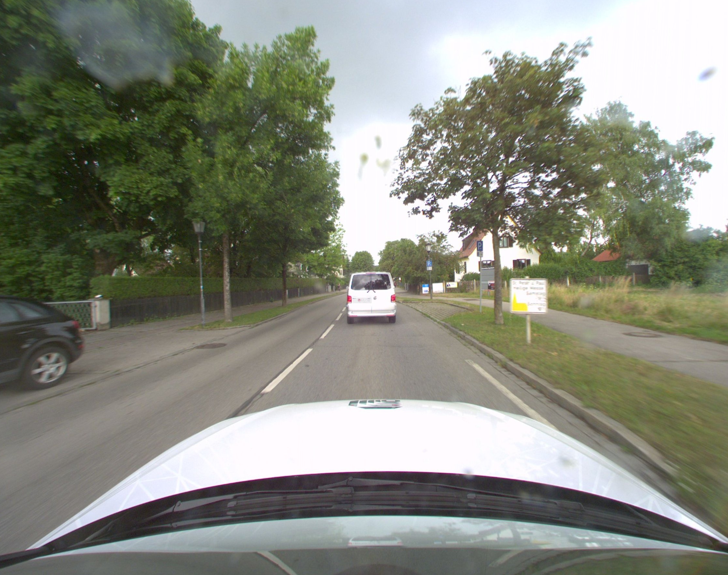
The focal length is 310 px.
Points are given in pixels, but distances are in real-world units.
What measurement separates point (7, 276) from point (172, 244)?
326 inches

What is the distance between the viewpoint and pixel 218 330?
11711 millimetres

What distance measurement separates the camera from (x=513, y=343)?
6.76 m

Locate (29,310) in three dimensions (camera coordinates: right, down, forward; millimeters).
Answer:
(-5482, 363, 5284)

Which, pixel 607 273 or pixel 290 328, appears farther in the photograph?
pixel 607 273

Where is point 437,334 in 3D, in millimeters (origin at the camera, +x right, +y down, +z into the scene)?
(2131, 1348, 9096)

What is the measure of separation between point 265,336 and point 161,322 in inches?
281

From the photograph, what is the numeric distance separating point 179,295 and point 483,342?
50.2ft

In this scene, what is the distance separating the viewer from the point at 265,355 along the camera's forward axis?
7.03 m

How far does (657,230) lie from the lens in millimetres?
24611

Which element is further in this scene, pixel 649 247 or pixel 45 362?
pixel 649 247

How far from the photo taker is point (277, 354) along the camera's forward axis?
23.3ft

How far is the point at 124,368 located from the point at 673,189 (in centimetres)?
3826

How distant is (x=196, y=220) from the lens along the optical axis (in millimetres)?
11165

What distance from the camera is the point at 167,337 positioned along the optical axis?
1039 cm

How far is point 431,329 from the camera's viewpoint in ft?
33.3

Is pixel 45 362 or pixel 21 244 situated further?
pixel 21 244

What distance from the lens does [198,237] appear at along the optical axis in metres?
15.3

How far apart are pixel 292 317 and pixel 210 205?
23.0 feet

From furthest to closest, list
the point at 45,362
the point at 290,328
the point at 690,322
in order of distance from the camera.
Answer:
1. the point at 290,328
2. the point at 690,322
3. the point at 45,362

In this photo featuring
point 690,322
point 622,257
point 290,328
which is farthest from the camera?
point 622,257

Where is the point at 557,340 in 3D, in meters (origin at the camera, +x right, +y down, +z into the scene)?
(4.50, 1.20, 7.24)

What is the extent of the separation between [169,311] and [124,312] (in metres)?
2.60
